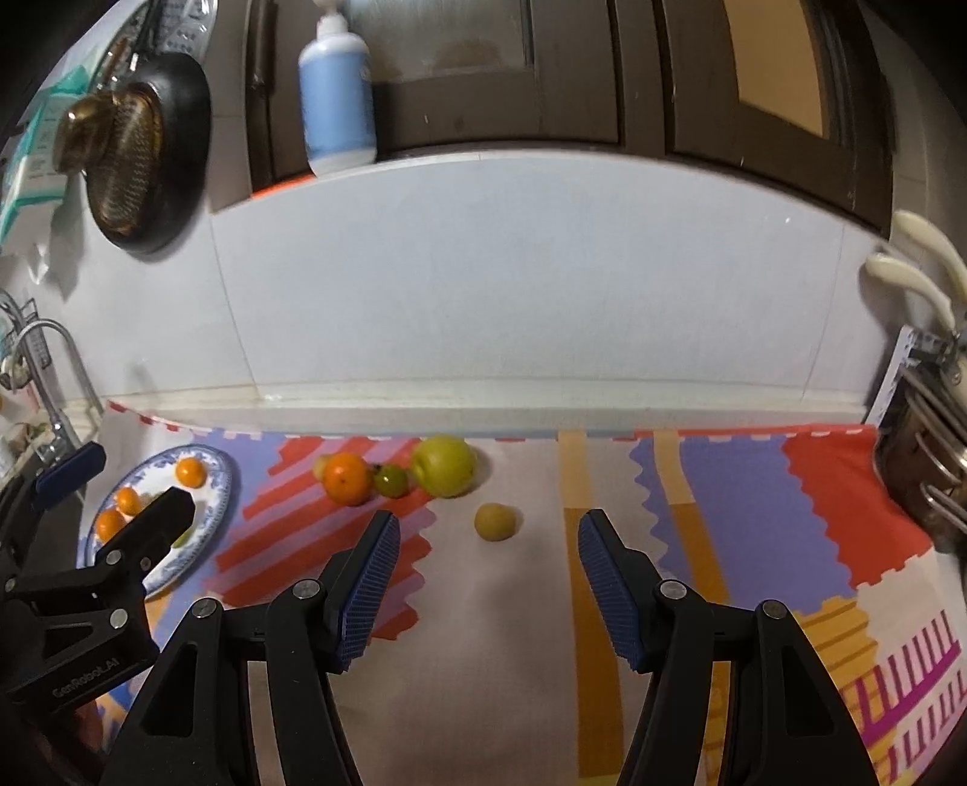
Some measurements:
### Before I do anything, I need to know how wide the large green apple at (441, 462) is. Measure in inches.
1.9 inches

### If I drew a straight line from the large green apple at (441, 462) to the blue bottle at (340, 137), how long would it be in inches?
10.4 inches

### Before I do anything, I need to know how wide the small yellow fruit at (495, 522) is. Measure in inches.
1.2 inches

